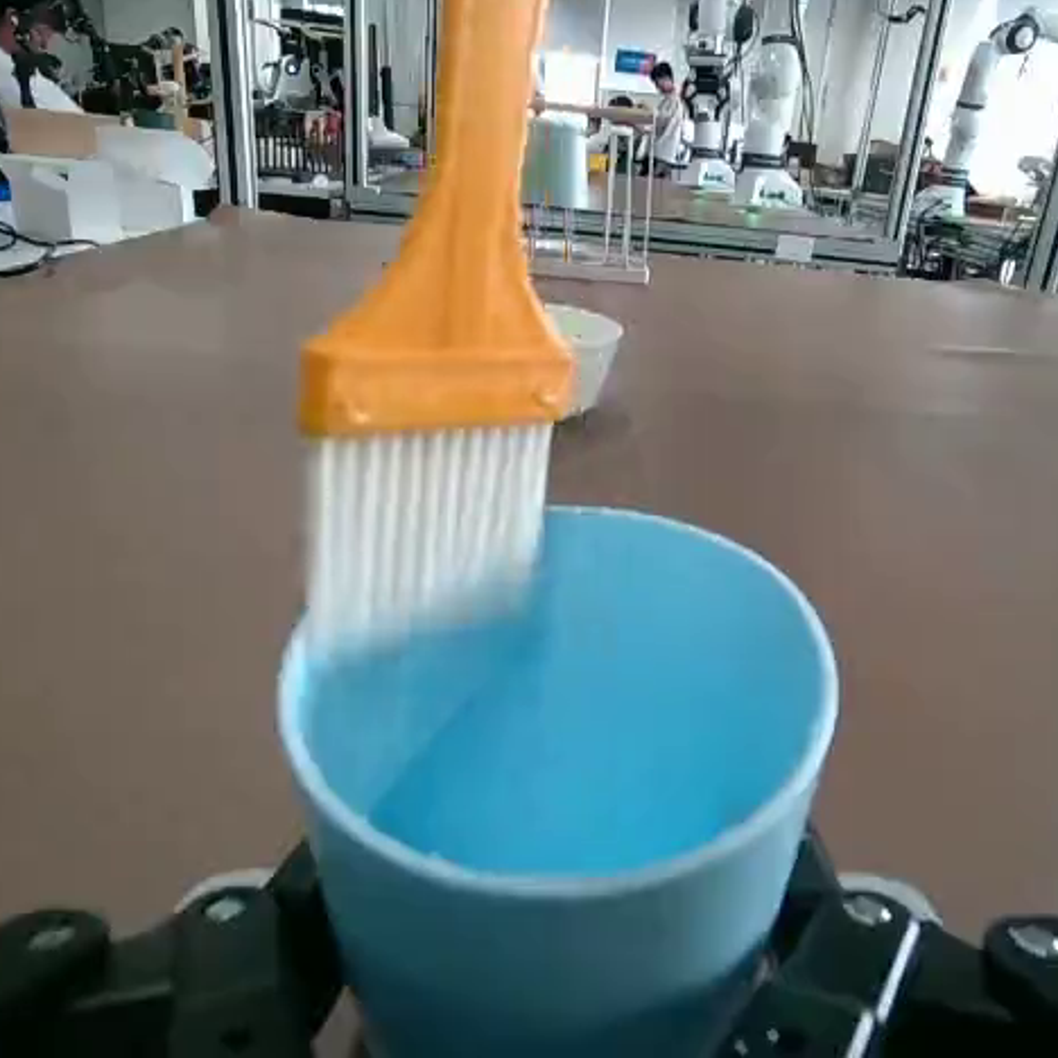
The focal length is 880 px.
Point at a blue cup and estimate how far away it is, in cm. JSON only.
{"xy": [559, 792], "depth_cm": 15.8}
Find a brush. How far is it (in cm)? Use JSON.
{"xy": [439, 385], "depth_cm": 11.0}
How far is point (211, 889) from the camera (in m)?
0.106
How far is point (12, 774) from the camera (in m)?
0.199
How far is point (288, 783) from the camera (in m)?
0.205
